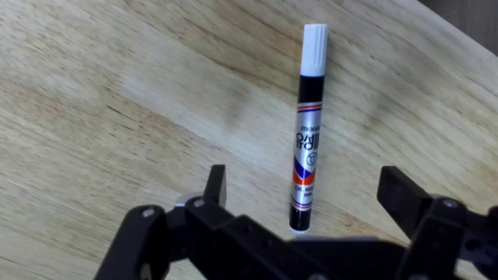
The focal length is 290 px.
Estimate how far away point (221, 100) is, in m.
0.189
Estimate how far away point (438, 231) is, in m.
0.090
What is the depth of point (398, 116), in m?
0.188
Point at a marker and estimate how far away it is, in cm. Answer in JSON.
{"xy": [308, 128], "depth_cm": 17.9}
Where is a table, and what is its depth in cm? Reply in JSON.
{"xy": [116, 77], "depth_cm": 18.7}
